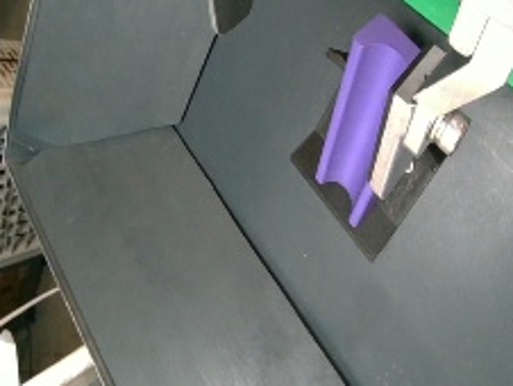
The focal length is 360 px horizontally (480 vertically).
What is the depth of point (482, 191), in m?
0.327
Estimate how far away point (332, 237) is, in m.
0.410
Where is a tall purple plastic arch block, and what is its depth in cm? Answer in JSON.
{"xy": [380, 53], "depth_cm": 25.9}
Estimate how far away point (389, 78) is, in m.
0.268
